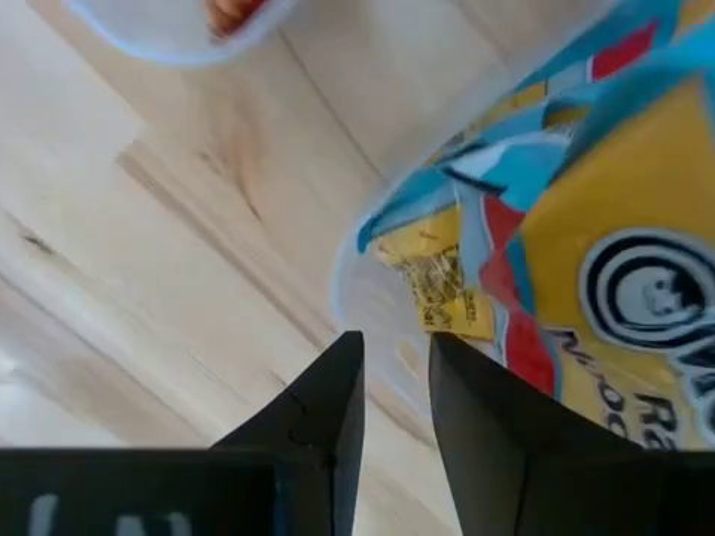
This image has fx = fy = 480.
the point at <523, 88> z distance from camera (millimeters):
175
Euclidean the point at <323, 438>–the point at <233, 124> (millimeters):
148
the point at <319, 219> depth value (millimeters):
196
the point at <210, 381> camera depth (millimeters):
225
range the point at <523, 88> to the point at <323, 383> (millimeters):
145
the point at <233, 124> or the point at <323, 383> farther away:
point at <233, 124>
